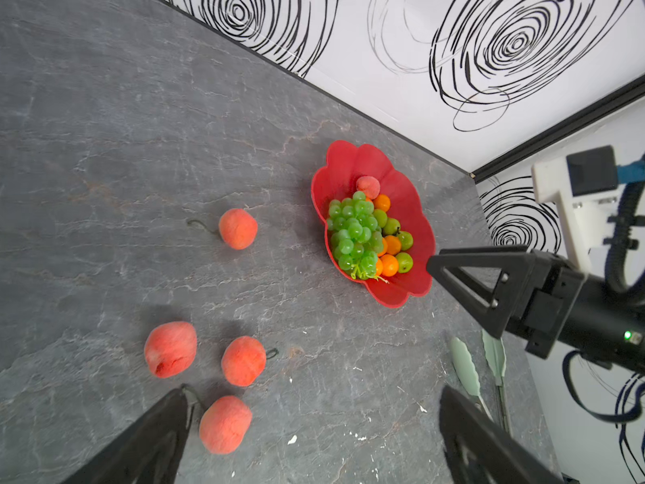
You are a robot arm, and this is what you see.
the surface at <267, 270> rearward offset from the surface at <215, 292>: 4.5 cm.
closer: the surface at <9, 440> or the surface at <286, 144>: The surface at <9, 440>.
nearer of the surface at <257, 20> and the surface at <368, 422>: The surface at <368, 422>.
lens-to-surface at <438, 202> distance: 64.7 cm.
